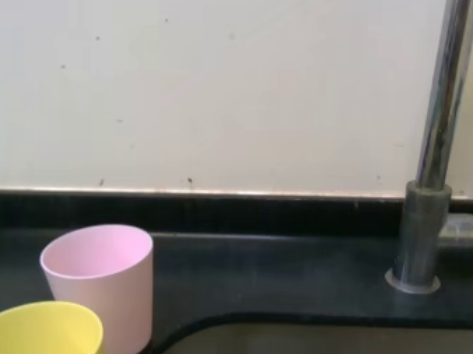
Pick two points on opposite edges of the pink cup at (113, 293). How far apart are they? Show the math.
Actual size ≈ 6.9 cm
Opposite edges: (53, 293), (151, 293)
Apparent size = 151 - 53 = 98 px
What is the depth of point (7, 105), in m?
0.512
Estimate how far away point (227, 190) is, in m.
0.542
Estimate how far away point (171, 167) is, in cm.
53.3
